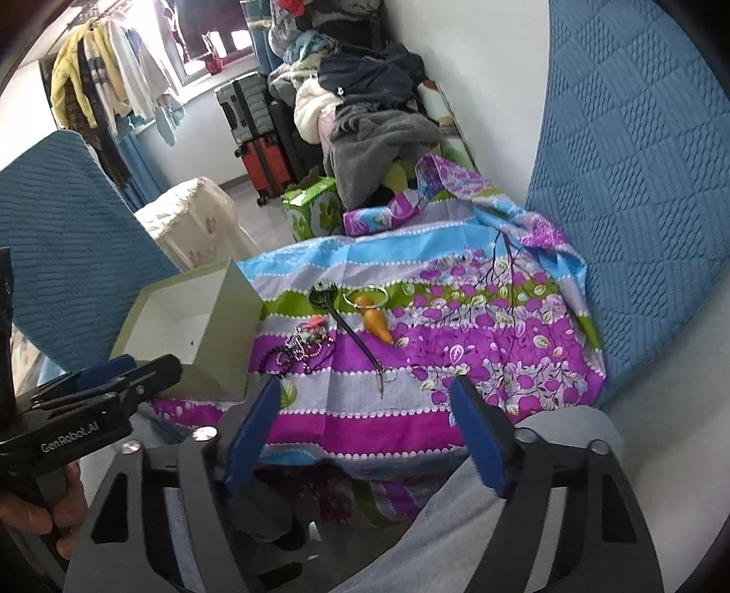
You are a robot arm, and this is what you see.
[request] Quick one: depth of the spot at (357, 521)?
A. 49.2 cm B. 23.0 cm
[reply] A.
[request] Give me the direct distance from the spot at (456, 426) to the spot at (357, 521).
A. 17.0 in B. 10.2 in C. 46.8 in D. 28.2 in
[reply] A.
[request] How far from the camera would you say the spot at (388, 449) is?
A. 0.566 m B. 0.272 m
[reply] B.
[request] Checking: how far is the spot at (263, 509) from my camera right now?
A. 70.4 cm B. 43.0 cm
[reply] B.
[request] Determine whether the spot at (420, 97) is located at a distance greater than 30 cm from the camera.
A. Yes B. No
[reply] A.
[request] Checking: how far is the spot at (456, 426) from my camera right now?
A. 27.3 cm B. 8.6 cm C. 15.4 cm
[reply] A.
